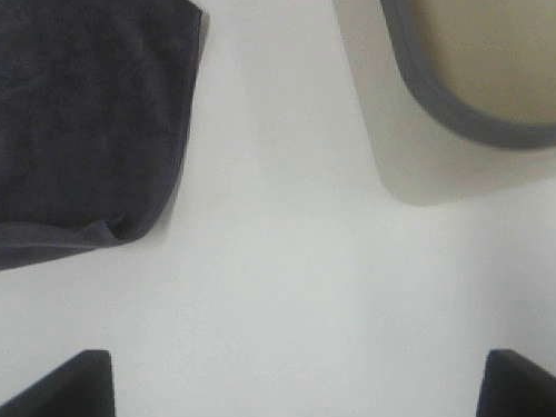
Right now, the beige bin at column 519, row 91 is 37.3 centimetres from the gripper tips.
